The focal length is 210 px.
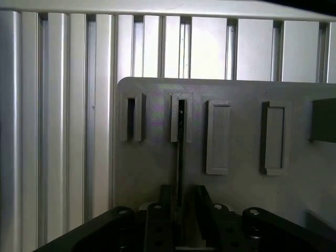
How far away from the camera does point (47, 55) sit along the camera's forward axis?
17.7 cm

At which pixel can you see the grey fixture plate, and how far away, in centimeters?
(152,168), 17.0 centimeters

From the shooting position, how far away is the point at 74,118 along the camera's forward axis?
177 millimetres

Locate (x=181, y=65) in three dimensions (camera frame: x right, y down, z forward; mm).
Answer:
(12, -54, 177)

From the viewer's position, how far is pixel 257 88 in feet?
0.554

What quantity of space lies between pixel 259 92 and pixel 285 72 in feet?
0.110

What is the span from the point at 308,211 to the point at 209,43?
16.5 centimetres

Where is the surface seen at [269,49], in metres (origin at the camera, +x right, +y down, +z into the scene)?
(0.088, -0.068, 0.176)

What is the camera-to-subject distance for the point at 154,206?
0.364 ft

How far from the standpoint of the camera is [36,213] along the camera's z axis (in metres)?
0.178

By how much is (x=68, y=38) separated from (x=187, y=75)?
0.350 ft

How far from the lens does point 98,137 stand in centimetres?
17.7

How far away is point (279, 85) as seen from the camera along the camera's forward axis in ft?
0.557

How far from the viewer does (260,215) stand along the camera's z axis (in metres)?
0.098

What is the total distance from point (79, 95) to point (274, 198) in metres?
0.187
